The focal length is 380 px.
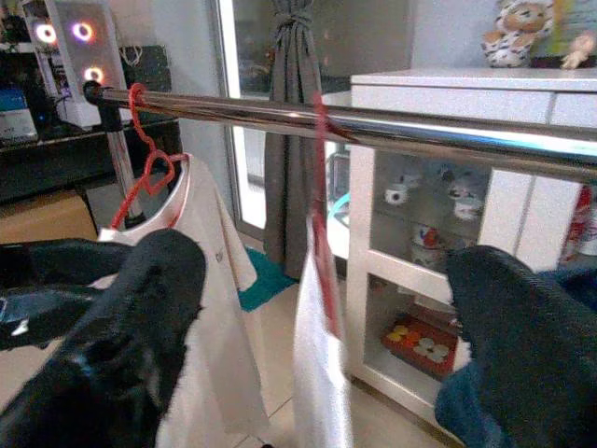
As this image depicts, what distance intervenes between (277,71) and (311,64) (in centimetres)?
10.3

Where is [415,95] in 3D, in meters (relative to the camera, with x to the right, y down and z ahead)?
(0.207, -0.223, 0.677)

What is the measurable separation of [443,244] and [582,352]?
2.579 feet

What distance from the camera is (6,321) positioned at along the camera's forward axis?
181 mm

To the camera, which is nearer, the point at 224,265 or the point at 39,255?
the point at 39,255

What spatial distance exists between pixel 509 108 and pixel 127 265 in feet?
2.069

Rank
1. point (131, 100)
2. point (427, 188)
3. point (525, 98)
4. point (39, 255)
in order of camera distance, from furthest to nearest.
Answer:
point (427, 188) → point (525, 98) → point (131, 100) → point (39, 255)

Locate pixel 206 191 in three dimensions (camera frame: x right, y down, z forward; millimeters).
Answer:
(-137, -40, 551)

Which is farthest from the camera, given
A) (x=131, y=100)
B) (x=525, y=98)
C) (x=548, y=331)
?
(x=525, y=98)

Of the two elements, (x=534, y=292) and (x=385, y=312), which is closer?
(x=534, y=292)

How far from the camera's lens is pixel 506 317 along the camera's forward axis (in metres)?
0.077

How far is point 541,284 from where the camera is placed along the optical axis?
73mm

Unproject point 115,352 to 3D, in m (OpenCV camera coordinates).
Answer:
(-0.031, 0.022, 0.062)

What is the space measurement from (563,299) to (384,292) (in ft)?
2.955

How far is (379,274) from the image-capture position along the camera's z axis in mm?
875

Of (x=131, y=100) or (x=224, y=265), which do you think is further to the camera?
(x=224, y=265)

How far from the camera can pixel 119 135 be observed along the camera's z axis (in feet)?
1.879

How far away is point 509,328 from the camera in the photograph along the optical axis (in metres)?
0.076

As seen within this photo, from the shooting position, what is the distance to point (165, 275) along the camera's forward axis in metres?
0.079

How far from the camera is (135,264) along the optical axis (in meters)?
0.079

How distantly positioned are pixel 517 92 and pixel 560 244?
24.2 cm

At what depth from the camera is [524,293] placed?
74 mm

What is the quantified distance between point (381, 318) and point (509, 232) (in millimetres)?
427
